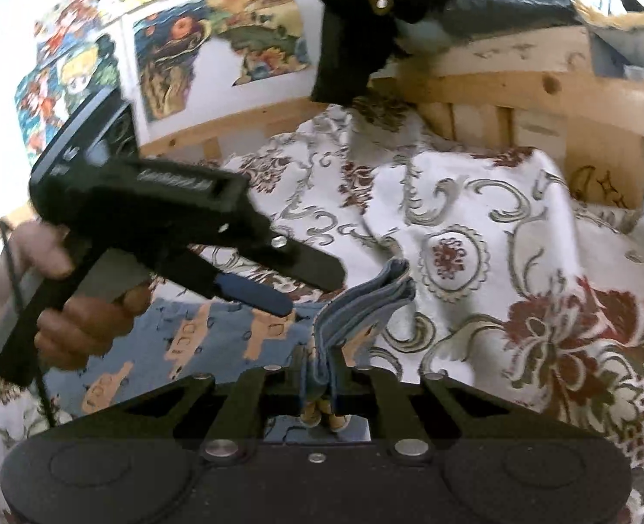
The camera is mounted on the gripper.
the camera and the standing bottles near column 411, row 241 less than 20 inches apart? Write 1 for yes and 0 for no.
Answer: Standing bottles not visible.
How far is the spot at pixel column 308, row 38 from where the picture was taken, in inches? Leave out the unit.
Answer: 32.0
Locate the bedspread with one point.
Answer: column 530, row 281
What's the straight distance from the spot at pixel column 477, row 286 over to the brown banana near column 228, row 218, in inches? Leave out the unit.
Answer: Not in the image.
